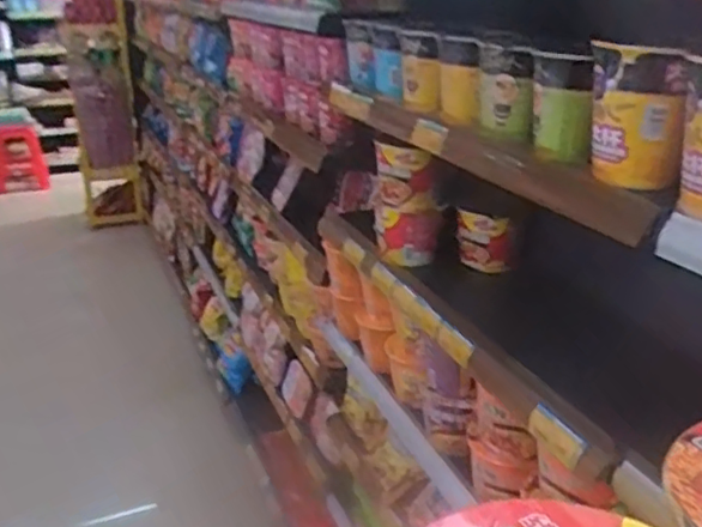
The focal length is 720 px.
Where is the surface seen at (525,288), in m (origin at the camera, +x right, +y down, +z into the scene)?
(0.296, 0.042, 1.224)

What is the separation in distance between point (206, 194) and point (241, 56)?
893 millimetres

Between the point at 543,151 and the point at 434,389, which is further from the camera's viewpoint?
the point at 434,389

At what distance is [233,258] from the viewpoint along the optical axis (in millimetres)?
2593

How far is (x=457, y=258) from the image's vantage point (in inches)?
49.10

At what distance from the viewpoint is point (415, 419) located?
1.276 m

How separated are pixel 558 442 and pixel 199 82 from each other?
2.104 m

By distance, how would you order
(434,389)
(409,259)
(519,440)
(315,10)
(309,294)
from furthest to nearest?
(309,294), (315,10), (409,259), (434,389), (519,440)

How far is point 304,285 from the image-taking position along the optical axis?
69.36 inches

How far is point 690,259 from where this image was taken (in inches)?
24.59

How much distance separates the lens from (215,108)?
2.543 metres

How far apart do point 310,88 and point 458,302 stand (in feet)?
2.126

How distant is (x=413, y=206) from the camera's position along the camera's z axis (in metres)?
1.202

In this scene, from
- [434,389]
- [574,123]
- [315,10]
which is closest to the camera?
[574,123]

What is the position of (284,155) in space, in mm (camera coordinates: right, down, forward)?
(-187, -305, 2029)

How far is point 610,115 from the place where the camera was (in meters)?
0.694

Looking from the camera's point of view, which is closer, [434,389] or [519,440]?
[519,440]

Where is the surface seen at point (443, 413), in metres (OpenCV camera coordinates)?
(0.144, 0.233, 1.117)

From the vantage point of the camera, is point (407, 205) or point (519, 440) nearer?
point (519, 440)

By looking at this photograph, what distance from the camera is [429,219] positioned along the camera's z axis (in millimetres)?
1212

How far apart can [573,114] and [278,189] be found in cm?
133.7

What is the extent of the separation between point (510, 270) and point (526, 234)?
0.070m

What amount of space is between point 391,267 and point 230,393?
1466 mm
